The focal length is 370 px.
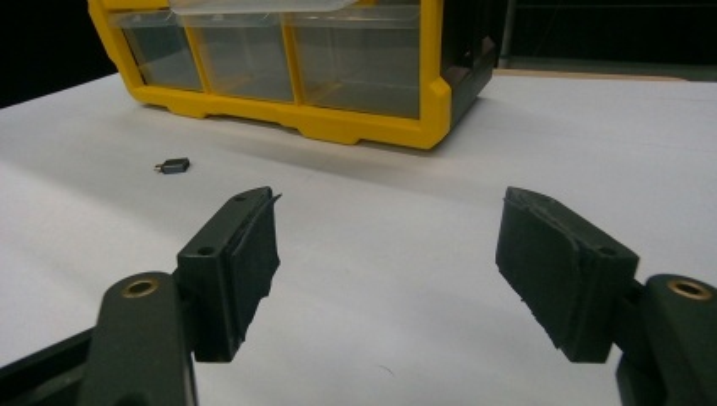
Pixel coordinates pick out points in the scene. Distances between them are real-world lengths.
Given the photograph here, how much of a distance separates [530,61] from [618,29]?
323 millimetres

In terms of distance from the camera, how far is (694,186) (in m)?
0.223

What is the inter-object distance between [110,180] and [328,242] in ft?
0.685

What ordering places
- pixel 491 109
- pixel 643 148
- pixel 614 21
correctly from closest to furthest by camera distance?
1. pixel 643 148
2. pixel 491 109
3. pixel 614 21

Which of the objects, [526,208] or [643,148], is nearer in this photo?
[526,208]

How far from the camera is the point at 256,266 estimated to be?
0.277 ft

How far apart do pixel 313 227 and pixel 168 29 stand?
285mm

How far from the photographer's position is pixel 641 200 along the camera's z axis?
21.7 centimetres

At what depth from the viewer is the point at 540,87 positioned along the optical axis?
1.268ft

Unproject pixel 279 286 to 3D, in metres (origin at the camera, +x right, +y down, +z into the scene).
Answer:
(-0.040, 0.043, 0.188)

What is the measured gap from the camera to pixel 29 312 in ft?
0.616

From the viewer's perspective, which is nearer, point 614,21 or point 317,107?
point 317,107

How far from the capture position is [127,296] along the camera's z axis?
63 mm

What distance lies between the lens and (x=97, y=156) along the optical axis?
0.341m

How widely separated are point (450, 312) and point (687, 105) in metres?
0.315

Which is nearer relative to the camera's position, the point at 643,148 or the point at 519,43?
the point at 643,148

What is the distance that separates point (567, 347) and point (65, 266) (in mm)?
258

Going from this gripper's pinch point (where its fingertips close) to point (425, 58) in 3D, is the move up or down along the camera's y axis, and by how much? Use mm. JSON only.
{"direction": "up", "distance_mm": 101}

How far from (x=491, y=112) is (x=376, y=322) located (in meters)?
0.253

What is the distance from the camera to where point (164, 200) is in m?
0.266

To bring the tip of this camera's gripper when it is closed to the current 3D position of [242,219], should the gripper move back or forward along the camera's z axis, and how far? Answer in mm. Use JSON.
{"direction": "back", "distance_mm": 30}

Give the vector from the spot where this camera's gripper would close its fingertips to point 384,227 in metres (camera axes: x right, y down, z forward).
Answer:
(0.007, 0.008, 0.107)

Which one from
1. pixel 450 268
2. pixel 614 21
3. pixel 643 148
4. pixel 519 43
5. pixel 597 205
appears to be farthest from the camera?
pixel 519 43

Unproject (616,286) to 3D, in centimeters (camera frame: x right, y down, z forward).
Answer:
(4.9, 1.6, 7.0)

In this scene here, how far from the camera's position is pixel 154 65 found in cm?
40.9

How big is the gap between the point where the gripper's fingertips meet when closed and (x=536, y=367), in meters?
0.089

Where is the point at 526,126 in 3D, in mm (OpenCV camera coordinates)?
(144, -65, 312)
